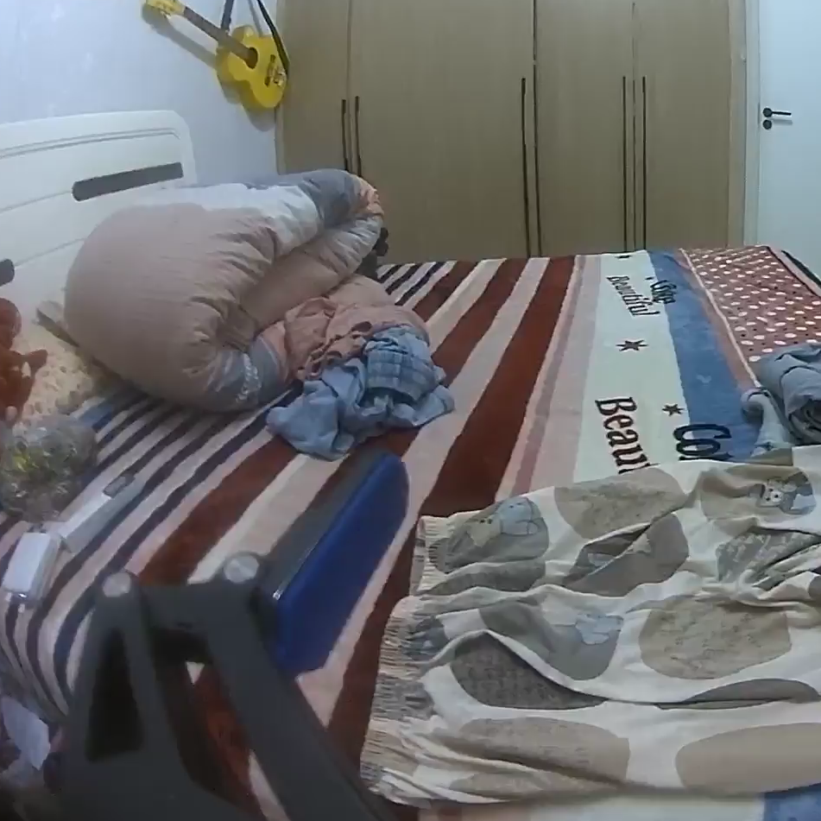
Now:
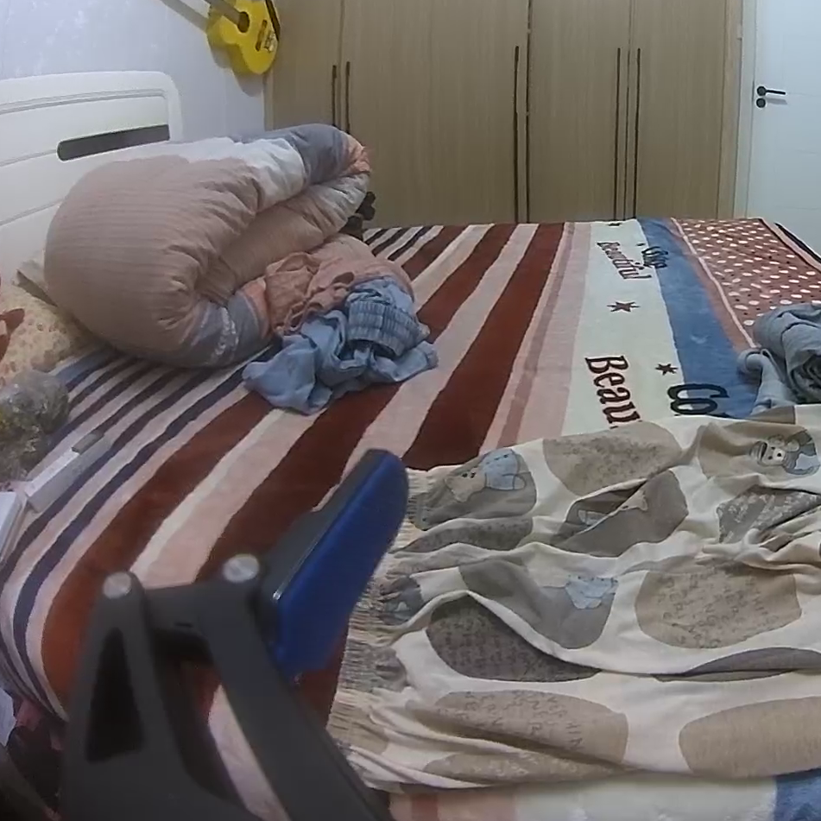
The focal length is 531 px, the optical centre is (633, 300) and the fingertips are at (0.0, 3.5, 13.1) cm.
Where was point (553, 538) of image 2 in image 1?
[565, 579]
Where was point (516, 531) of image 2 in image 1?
[530, 574]
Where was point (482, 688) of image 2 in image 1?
[500, 715]
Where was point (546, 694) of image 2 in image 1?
[558, 721]
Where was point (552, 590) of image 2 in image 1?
[564, 627]
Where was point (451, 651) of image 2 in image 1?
[473, 683]
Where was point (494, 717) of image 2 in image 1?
[511, 741]
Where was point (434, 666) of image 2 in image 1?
[458, 697]
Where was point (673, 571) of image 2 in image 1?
[674, 609]
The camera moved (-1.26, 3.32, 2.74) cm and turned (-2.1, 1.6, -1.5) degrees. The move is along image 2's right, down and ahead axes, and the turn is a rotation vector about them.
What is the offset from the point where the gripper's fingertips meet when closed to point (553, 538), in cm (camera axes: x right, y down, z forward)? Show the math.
In image 1: (565, 579)
Lens distortion: too large to triangulate
Estimated depth ≈ 34.8 cm
Right of the camera ≈ -5.7 cm
Down from the camera ≈ 16.9 cm
From the fingertips = (right, down, depth) - fingertips = (-5.7, 16.9, 34.8) - (0.0, 3.5, 13.1) = (-5.7, 13.4, 21.7) cm
Would the fingertips close on that exact spot? no
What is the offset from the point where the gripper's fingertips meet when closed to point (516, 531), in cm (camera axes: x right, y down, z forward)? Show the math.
In image 1: (530, 574)
Lens distortion: too large to triangulate
Estimated depth ≈ 34.1 cm
Right of the camera ≈ -8.2 cm
Down from the camera ≈ 16.2 cm
From the fingertips = (right, down, depth) - fingertips = (-8.2, 16.2, 34.1) - (0.0, 3.5, 13.1) = (-8.2, 12.7, 21.0) cm
Would the fingertips close on that exact spot? no
